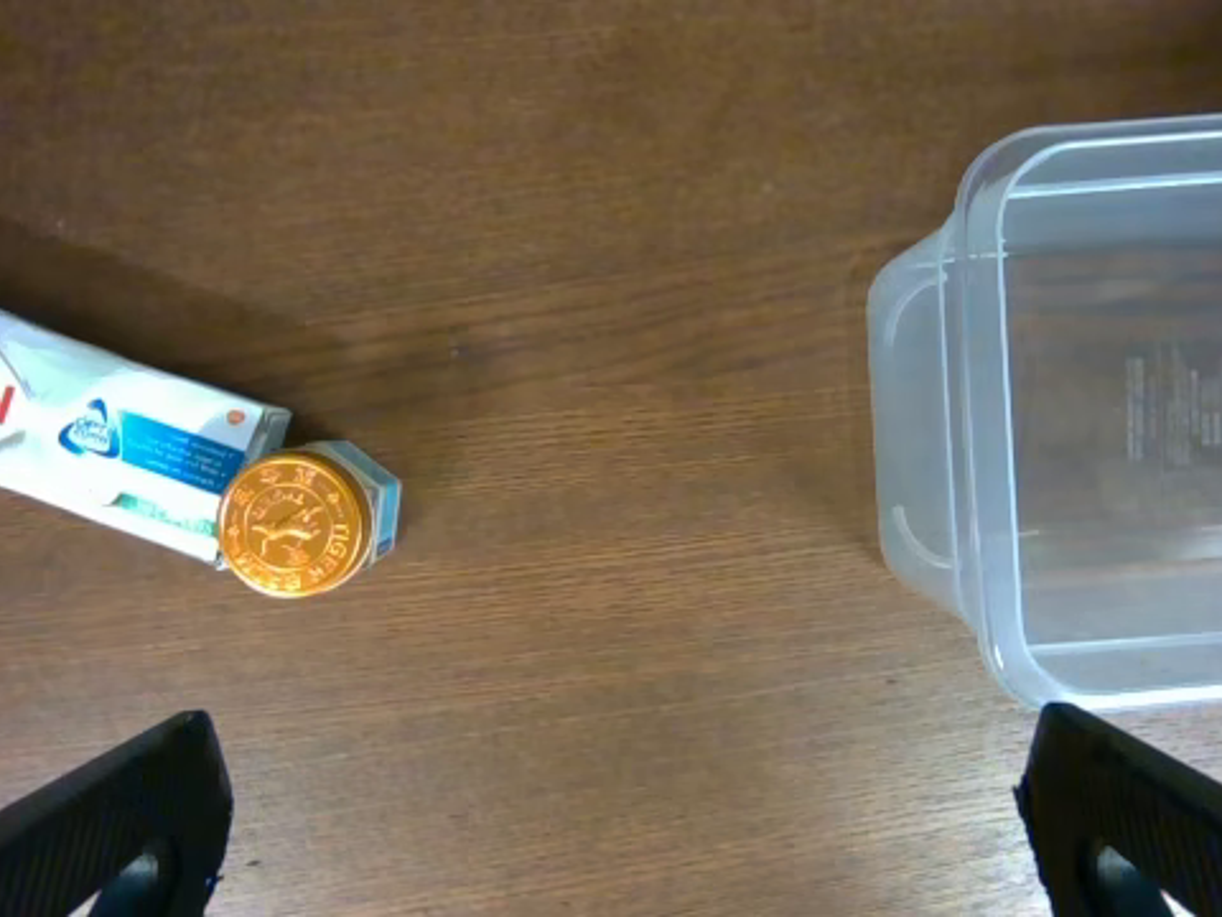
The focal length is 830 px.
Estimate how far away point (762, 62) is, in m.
0.28
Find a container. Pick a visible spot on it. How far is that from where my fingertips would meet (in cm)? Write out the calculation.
Where the fingertips would meet: pixel (627, 753), depth ≈ 9.5 cm
Container: pixel (1159, 319), depth ≈ 28.6 cm
Forward = object depth - fingertip depth = 28.6 - 9.5 = 19.1 cm
Right of the fingertips ≈ 18.4 cm
Down from the fingertips ≈ -8.3 cm
Total distance = √(forward² + right² + down²) = √(19.1² + 18.4² + (-8.3)²) = 27.8 cm
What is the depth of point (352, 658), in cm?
27.3
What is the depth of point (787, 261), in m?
0.28
